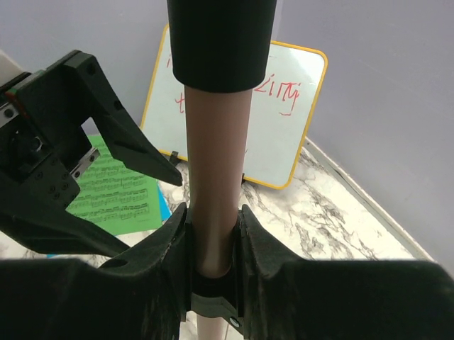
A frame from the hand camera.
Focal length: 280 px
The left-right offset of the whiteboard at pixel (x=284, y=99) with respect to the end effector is 5in right.
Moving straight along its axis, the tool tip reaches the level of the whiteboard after 15in.
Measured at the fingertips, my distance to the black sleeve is 4in.
